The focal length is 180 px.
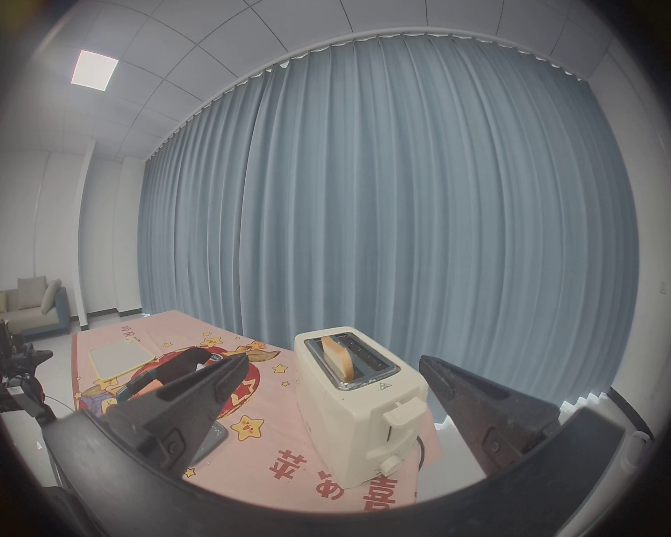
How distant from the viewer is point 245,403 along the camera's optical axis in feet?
0.98

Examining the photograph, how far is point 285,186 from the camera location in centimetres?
110.1

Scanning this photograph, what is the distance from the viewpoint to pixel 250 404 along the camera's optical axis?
30.0cm

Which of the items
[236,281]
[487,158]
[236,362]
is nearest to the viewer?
[236,362]

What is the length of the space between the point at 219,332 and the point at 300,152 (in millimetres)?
1082

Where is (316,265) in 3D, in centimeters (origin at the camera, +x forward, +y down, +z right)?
(102.5, -1.5, -10.8)

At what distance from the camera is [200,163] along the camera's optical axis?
1395 mm

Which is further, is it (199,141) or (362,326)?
(199,141)

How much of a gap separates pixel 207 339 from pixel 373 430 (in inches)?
25.58

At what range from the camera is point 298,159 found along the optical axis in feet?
3.32

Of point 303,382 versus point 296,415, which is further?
point 296,415

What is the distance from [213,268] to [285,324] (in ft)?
2.62

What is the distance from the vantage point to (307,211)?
104.3 cm

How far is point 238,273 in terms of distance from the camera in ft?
4.00

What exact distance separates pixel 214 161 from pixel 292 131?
2.700 ft

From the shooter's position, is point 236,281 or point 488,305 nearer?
point 488,305

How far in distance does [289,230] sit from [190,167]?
1571 millimetres

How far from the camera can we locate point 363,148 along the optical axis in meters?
0.90

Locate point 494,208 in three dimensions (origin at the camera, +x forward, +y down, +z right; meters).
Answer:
(0.717, -0.305, 0.809)

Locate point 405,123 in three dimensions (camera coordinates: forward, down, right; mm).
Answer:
(817, -820, 394)

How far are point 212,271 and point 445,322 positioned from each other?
1.73m

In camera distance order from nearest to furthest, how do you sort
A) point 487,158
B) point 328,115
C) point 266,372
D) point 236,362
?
point 236,362 < point 266,372 < point 487,158 < point 328,115

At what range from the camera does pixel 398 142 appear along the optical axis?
2.717 feet
